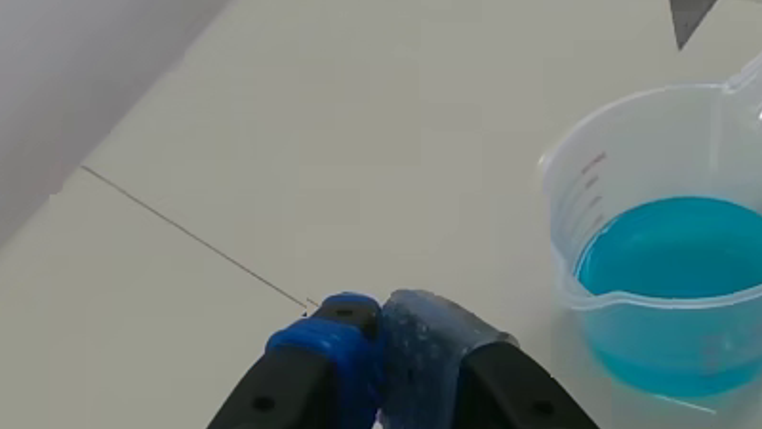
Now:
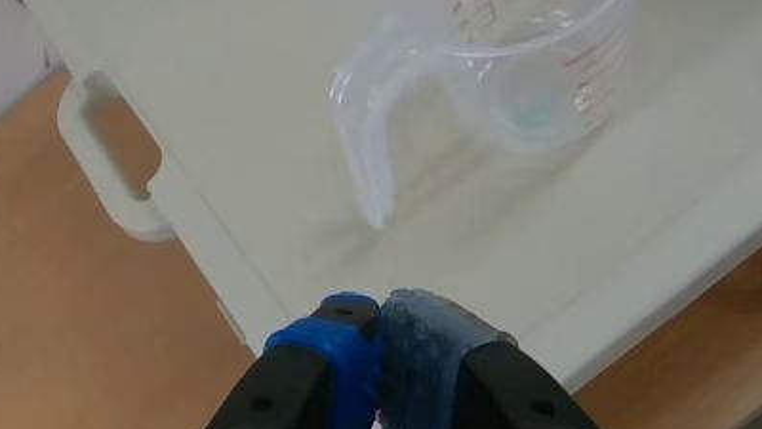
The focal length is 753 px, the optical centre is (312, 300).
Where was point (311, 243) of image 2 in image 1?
out of view
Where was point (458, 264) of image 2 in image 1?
out of view
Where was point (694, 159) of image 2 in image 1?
out of view
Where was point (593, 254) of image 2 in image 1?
out of view
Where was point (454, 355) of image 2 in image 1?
on the gripper
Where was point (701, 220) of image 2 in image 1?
out of view
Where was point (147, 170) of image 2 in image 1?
out of view
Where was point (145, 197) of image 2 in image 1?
out of view
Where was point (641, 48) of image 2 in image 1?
out of view
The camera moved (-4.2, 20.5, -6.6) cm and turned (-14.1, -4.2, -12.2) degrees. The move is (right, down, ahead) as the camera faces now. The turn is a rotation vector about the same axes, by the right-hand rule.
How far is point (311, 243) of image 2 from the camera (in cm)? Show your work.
Match in image 1: out of view, so can't triangulate
Estimated depth ≈ 34.7 cm
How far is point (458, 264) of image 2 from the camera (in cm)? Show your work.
Match in image 1: out of view, so can't triangulate
Estimated depth ≈ 31.6 cm
